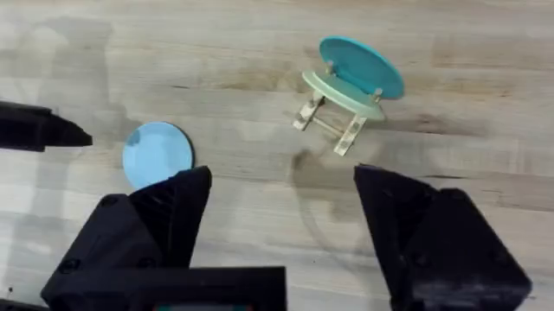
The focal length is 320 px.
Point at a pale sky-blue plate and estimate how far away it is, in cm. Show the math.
Location: (156, 153)
Edges: (122, 163), (190, 138)
Size in the image = √((190 - 122)² + (163 - 138)²) = 72 px
True size ≈ 11.9 cm
Depth = focal length × true size / size in the image = 320 × 11.9 / 72 = 52.9 cm
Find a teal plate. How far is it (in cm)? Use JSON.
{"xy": [363, 65], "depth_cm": 36.4}
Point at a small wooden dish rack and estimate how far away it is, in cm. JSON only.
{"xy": [350, 135], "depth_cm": 43.5}
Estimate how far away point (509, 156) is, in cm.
41.8
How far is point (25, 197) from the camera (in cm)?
53.5
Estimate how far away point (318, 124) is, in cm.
45.7
